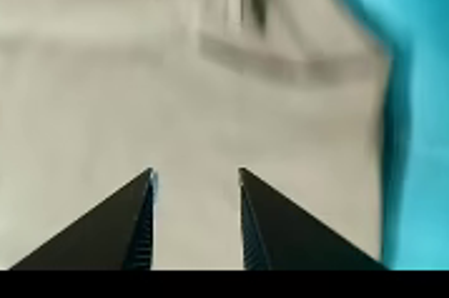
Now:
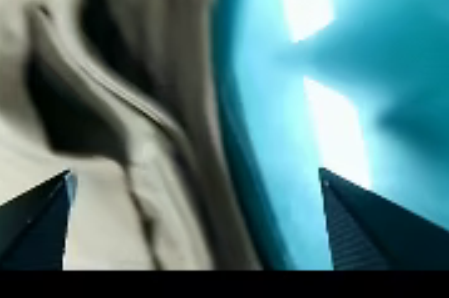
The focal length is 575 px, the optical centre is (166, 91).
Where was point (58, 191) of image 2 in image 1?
on the gripper
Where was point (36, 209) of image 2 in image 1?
on the gripper
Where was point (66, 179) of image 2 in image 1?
on the gripper
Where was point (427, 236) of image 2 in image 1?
on the gripper
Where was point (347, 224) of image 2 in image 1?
on the gripper
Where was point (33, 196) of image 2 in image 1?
on the gripper
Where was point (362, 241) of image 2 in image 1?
on the gripper
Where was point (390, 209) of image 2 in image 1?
on the gripper
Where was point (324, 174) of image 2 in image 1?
on the gripper
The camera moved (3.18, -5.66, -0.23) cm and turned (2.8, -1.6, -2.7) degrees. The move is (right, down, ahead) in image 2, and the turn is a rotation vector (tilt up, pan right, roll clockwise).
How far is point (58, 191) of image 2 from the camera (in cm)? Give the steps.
Match in image 1: it moves with the camera, so can't triangulate
Estimated depth ≈ 17.9 cm
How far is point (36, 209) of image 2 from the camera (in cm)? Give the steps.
Match in image 1: it moves with the camera, so can't triangulate
Estimated depth ≈ 16.4 cm
